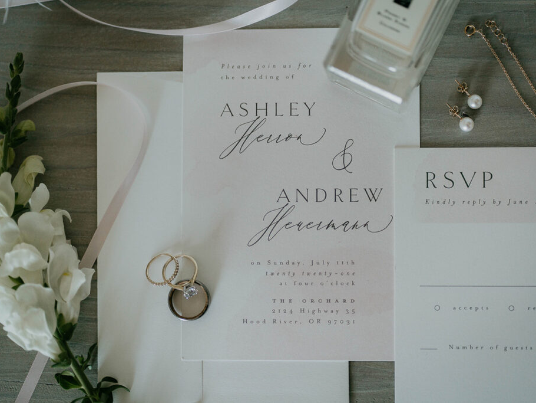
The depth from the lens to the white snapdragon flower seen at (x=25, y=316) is 281 millimetres.
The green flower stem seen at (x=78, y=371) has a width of 5 millimetres.
